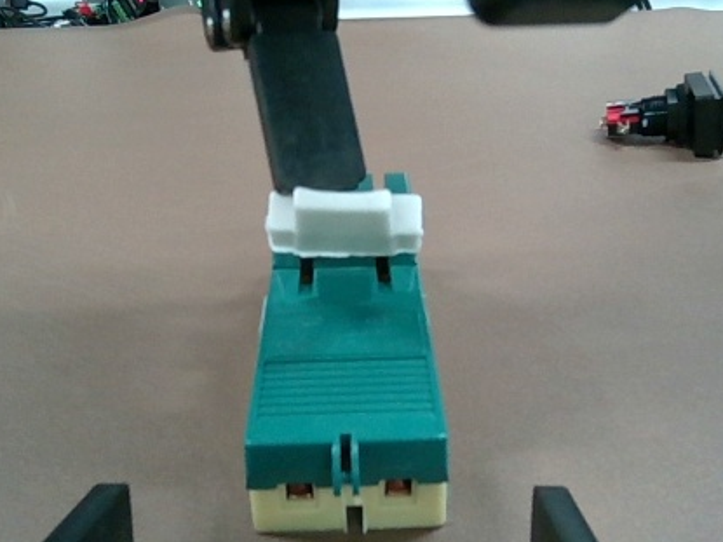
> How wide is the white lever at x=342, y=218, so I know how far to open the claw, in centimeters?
1.8 cm
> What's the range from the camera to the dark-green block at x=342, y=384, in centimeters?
15.6 cm
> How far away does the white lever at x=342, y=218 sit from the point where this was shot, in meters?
0.185 m
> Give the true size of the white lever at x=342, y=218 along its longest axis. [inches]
1.7 in
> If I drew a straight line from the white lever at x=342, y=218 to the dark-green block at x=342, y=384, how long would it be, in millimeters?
50 mm
